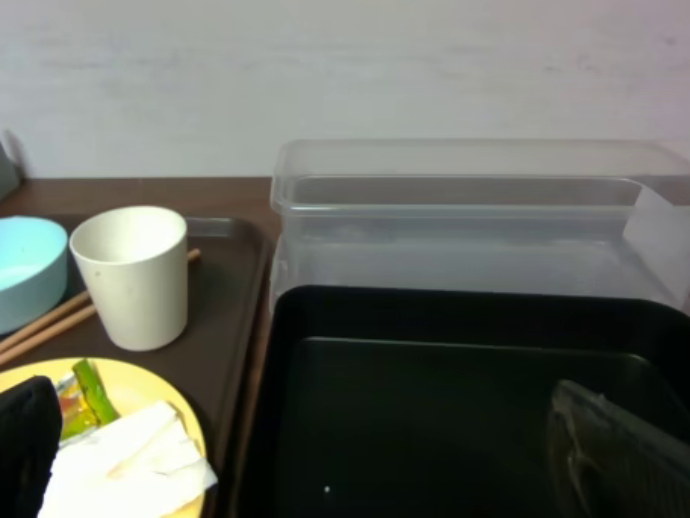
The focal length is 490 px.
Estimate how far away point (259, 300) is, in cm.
40.1
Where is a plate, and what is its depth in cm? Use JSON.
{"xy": [136, 388], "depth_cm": 31.1}
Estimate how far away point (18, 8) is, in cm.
52.9
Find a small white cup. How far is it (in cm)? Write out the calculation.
Location: (129, 240)
Edges: (126, 208), (133, 350)
Apparent span = √((133 - 126)² + (350 - 208)²) = 142 px
Actual span ≈ 10.1 cm
Distance = focal length × actual span / apparent span = 490 × 10.1 / 142 = 34.9 cm
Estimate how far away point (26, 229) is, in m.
0.419
